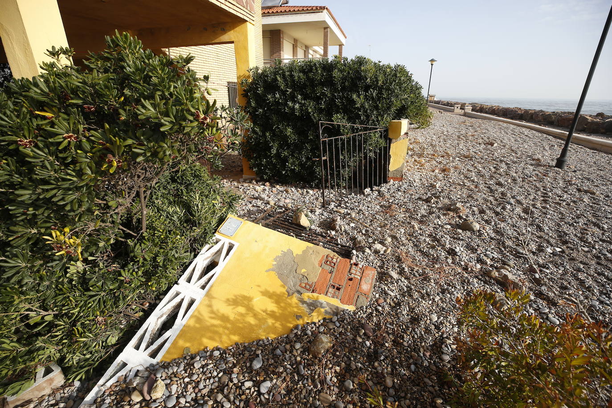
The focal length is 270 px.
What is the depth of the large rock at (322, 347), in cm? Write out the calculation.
Edges: (311, 354), (329, 336)
Physical span ≈ 21.0 cm
Span in pixels = √((329 - 311)² + (354 - 336)²) = 25 px
Distance from the camera = focal length · physical span / span in pixels = 270 · 21.0 / 25 = 226.8 cm
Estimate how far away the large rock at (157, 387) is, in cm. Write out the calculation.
Edges: (161, 379), (152, 399)
Physical span ≈ 14.9 cm
Span in pixels = √((161 - 152)² + (399 - 379)²) = 22 px
Distance from the camera = focal length · physical span / span in pixels = 270 · 14.9 / 22 = 182.9 cm
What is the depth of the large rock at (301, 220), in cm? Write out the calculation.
Edges: (291, 222), (310, 222)
Physical span ≈ 26.7 cm
Span in pixels = 310 - 291 = 19 px
Distance from the camera = focal length · physical span / span in pixels = 270 · 26.7 / 19 = 379.4 cm
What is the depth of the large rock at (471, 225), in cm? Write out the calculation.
Edges: (460, 224), (479, 226)
Physical span ≈ 28.1 cm
Span in pixels = √((479 - 460)² + (226 - 224)²) = 19 px
Distance from the camera = focal length · physical span / span in pixels = 270 · 28.1 / 19 = 399.3 cm
